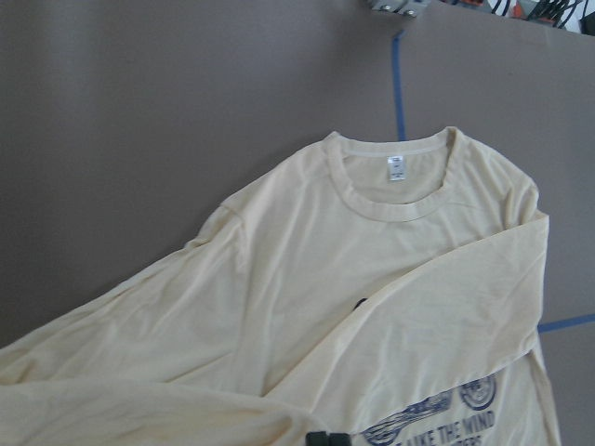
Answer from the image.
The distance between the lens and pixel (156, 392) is 325 millimeters.
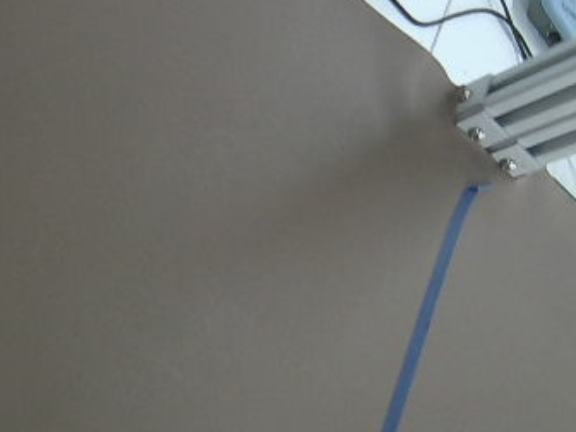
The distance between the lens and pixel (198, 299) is 375 millimeters.
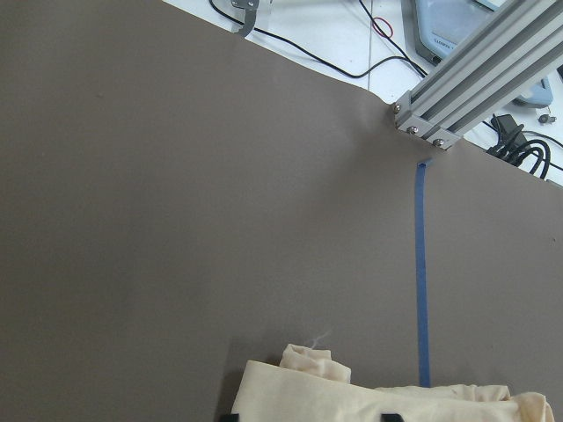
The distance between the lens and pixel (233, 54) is 353 millimeters.
